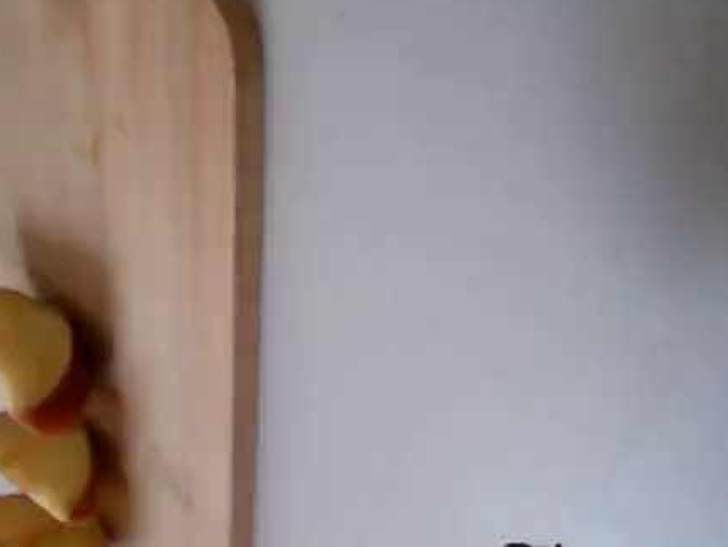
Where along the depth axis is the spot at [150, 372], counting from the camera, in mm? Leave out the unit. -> 196
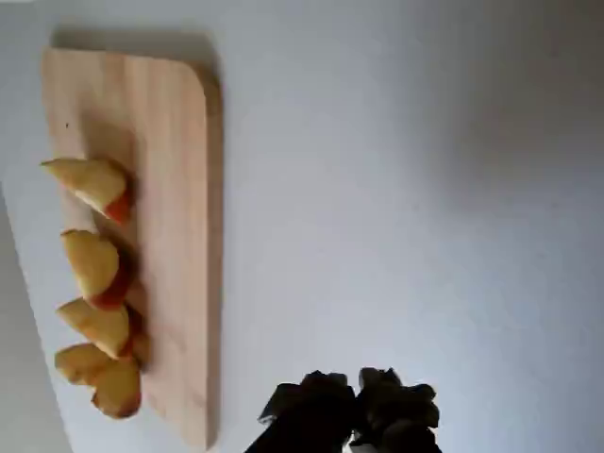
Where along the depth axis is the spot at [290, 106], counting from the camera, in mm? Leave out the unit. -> 126
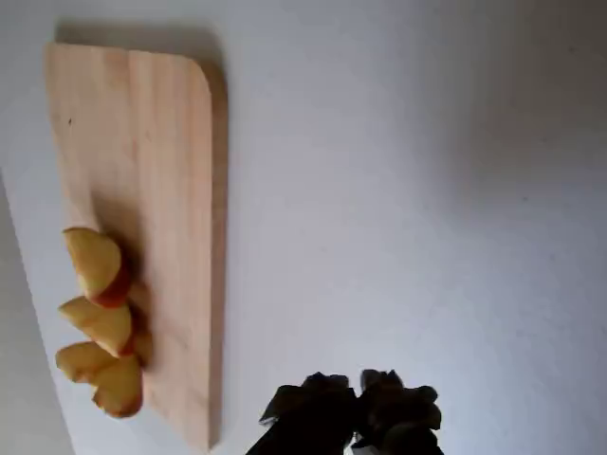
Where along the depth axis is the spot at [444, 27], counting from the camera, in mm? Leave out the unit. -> 92
